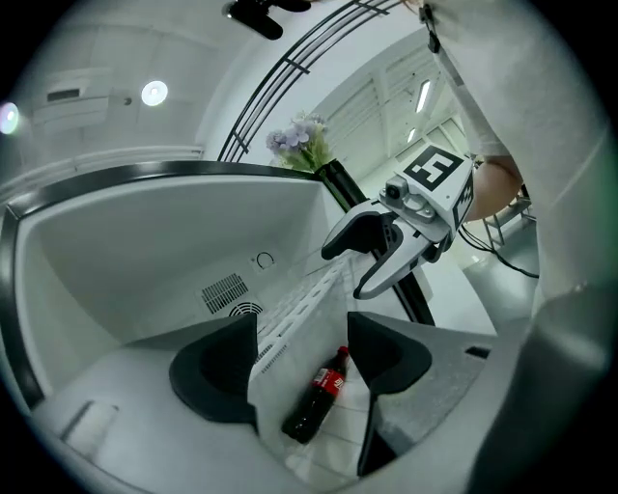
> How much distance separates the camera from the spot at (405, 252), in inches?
Estimated at 5.1 inches.
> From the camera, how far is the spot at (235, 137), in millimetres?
Around 2353 millimetres.
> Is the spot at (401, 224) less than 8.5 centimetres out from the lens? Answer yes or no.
No
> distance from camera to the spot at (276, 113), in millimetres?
Close to 1810 millimetres.
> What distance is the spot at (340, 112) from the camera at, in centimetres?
Around 191.1 centimetres.
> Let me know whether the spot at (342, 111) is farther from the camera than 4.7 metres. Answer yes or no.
No
